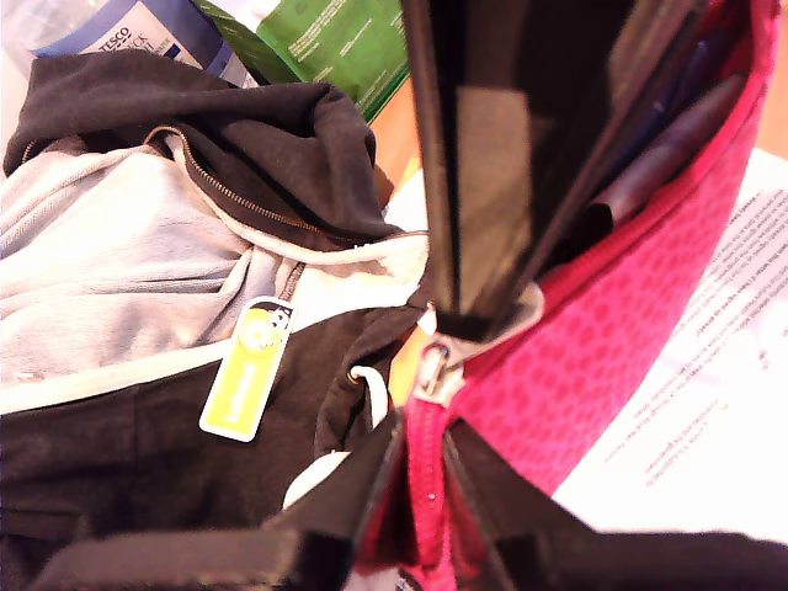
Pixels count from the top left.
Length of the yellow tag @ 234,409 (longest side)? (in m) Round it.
about 0.10 m

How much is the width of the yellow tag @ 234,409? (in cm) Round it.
about 3 cm

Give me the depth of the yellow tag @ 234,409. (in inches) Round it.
about 15 in

